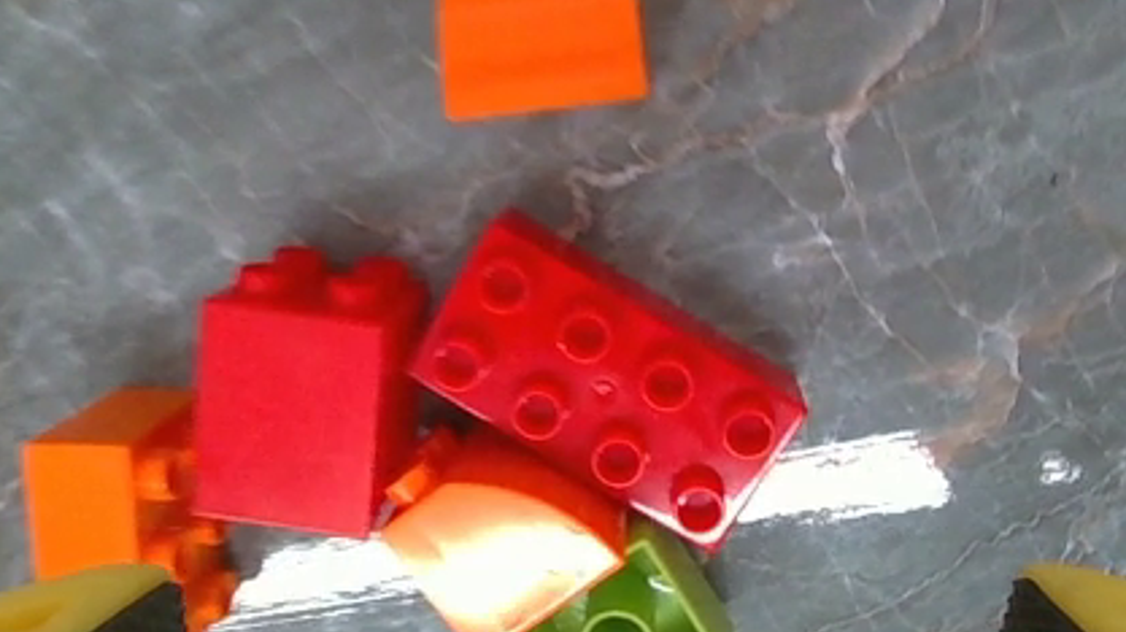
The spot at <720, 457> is 20 mm above the table.
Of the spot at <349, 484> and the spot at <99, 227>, the spot at <349, 484> is higher.
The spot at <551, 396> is 24 mm above the table.
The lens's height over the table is 194 mm.
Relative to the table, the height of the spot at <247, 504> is 31 mm.
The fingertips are 107 mm off the table.
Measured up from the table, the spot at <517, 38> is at 29 mm.
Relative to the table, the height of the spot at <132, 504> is 30 mm.
